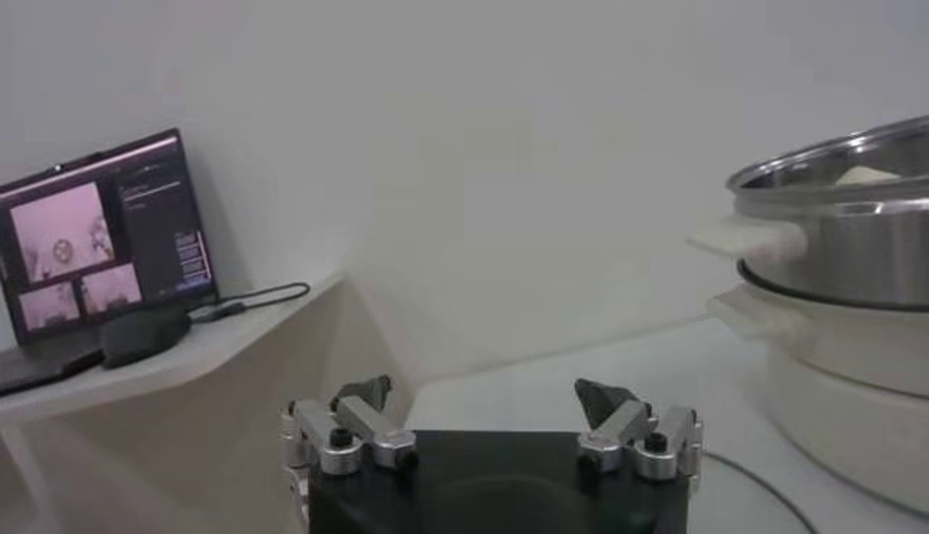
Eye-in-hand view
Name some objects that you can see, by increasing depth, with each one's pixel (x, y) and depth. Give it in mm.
white electric steamer pot: [829, 241], 288 mm
black computer mouse: [134, 337], 447 mm
black cable: [224, 306], 568 mm
black laptop: [90, 241], 715 mm

